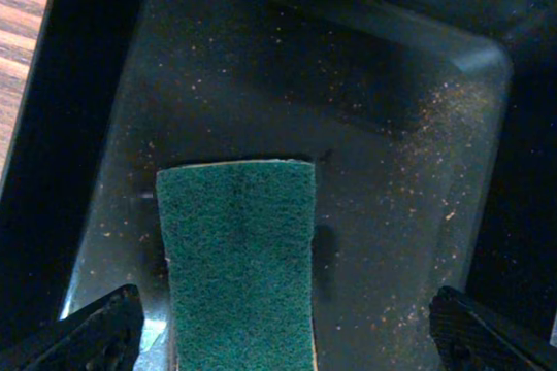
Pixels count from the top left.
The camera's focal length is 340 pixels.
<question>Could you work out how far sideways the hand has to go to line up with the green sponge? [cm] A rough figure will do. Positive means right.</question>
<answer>-2</answer>
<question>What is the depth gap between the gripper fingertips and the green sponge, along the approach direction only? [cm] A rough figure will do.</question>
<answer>3</answer>
